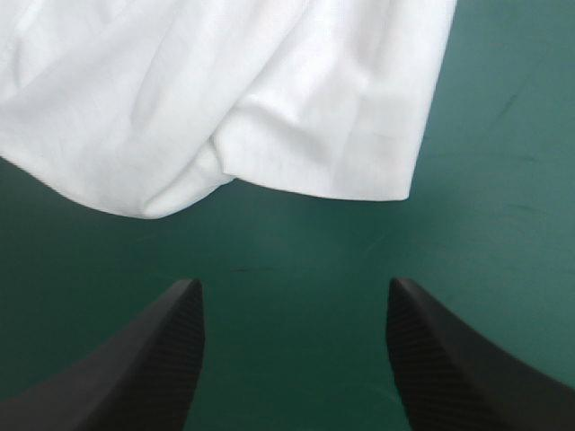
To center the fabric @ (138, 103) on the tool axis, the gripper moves 0.072 m to the left and 0.039 m up.
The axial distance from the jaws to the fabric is 0.110 m.
